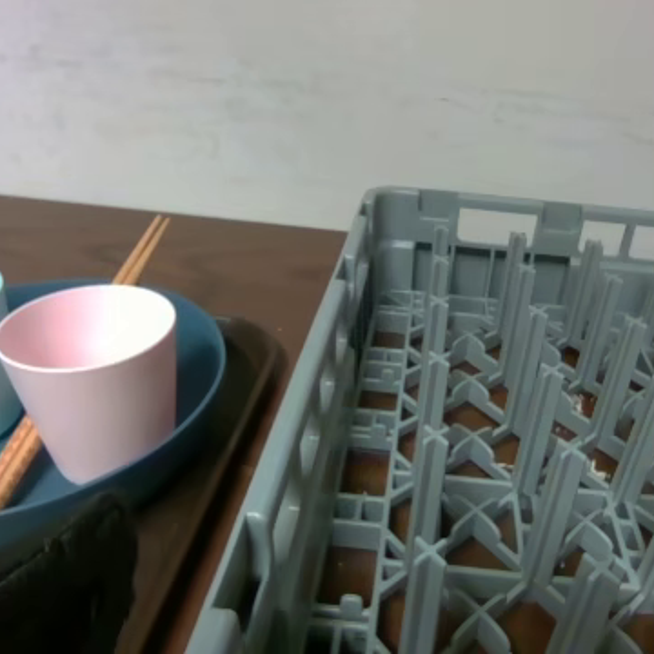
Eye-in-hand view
the pink cup at column 86, row 344 breadth (cm) ... 7
the pink cup at column 86, row 344 z-depth (cm) ... 31
